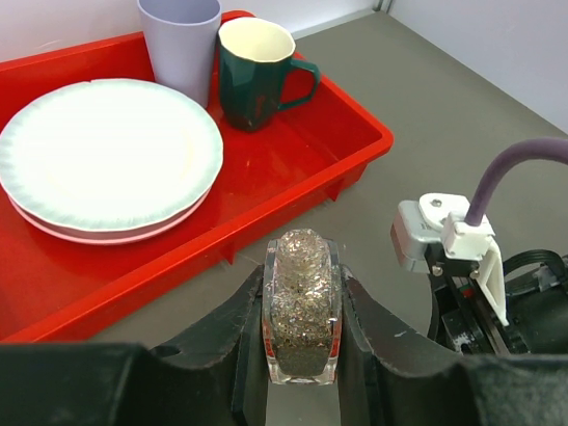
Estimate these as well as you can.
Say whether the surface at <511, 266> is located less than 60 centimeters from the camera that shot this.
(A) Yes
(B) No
A
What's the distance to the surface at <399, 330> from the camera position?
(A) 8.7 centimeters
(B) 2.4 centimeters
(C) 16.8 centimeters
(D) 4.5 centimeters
A
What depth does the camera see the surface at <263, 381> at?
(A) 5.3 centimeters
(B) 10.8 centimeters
B
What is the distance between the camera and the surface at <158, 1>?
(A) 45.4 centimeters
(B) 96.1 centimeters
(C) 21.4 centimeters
A
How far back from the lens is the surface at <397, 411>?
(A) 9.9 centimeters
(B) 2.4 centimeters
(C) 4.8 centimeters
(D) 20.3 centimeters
C
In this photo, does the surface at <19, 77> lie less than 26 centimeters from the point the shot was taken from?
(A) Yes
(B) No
B
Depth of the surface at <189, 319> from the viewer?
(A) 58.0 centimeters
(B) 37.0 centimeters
B
